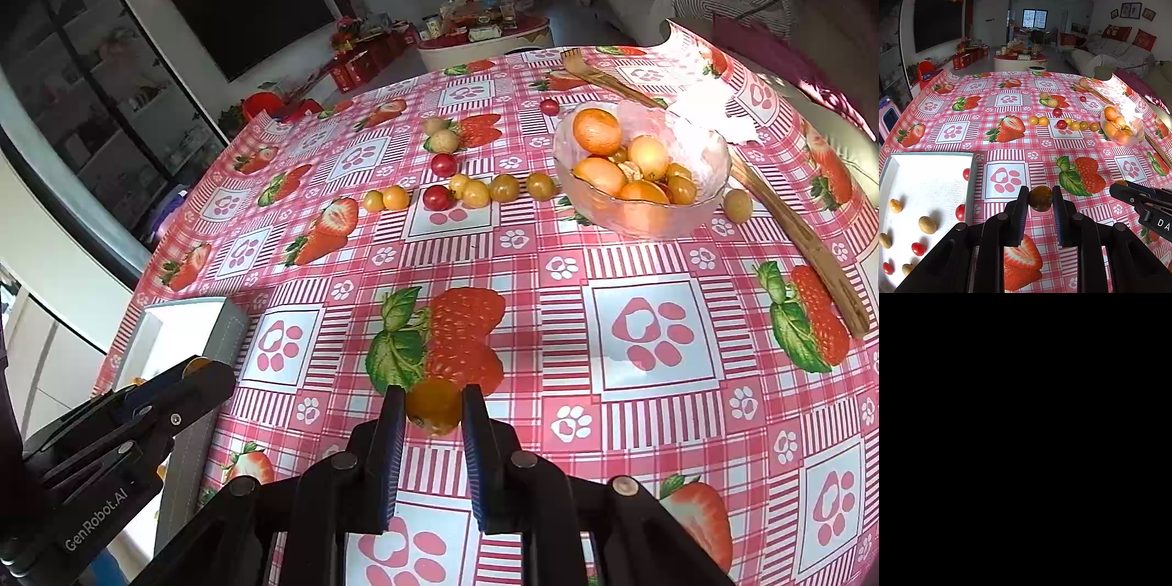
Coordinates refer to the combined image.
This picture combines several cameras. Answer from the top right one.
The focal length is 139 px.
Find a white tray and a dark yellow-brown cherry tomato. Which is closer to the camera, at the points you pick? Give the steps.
White tray: at (926, 164), depth ≈ 19.4 cm
Dark yellow-brown cherry tomato: at (1040, 198), depth ≈ 11.3 cm
Depths: 11.3 < 19.4
Answer: dark yellow-brown cherry tomato
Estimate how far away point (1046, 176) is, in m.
0.23
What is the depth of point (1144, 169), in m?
0.26
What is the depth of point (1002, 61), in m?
1.40
